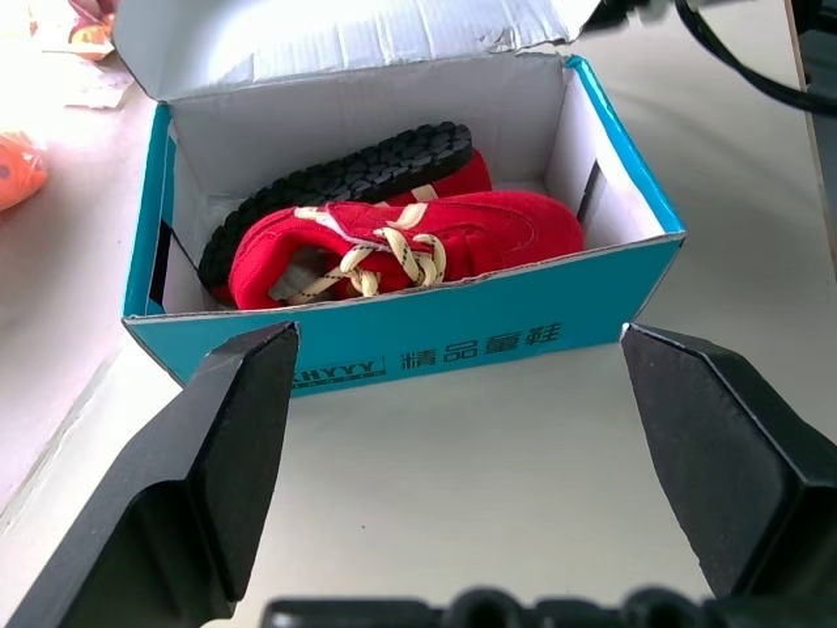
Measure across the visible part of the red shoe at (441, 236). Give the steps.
True size ≈ 15.4 cm
Edge pixels: (232, 263), (575, 220)
Size in the image = √((575 − 232)² + (263 − 220)²) = 346 px
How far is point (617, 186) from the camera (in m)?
0.229
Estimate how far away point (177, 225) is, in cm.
23.3
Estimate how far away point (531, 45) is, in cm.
25.2
